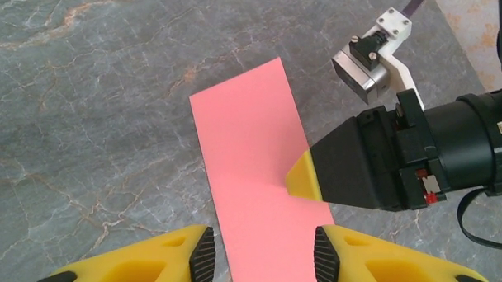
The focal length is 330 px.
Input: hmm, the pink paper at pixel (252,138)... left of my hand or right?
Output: left
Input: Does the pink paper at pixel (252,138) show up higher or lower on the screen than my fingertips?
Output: Higher.
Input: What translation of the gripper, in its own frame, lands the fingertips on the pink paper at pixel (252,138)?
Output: 1.1 centimetres left, 6.2 centimetres down, 17.1 centimetres forward.
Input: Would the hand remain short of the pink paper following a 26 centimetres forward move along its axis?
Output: No.
